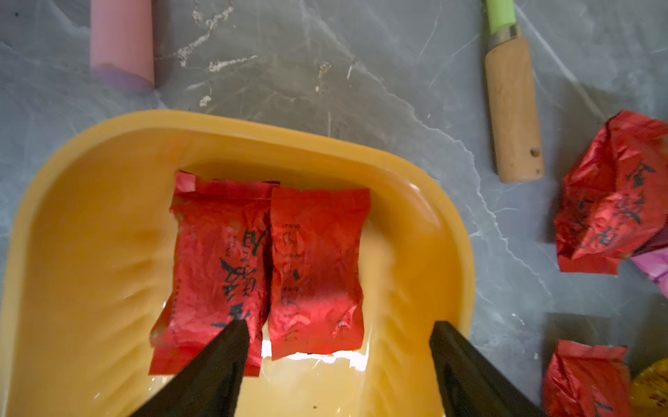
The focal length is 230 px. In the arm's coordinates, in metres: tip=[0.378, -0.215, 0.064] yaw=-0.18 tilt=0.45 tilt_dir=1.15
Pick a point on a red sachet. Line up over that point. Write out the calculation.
Red sachet: pixel (316, 323)
Spot straight below the gripper: (330, 306)
Gap right in the picture ≈ -0.006 m
Gap up in the picture ≈ -0.010 m
Picture right, in the arm's axes = (cos(yaw), sin(yaw)) = (cos(-0.18), sin(-0.18)) = (0.984, -0.179)
Picture up, in the arm's axes = (-sin(yaw), cos(yaw)) = (0.179, 0.984)
Move = gap right × picture right + gap up × picture up = -0.006 × (0.984, -0.179) + (-0.010) × (0.179, 0.984) = (-0.008, -0.009) m
New position = tip + move = (0.378, -0.215) + (-0.008, -0.009) = (0.370, -0.224) m
Distance to move = √((-0.008)² + (-0.009)²) = 0.012 m
Lined up before moving (within 0.02 m)? 0.012 < 0.02, so yes
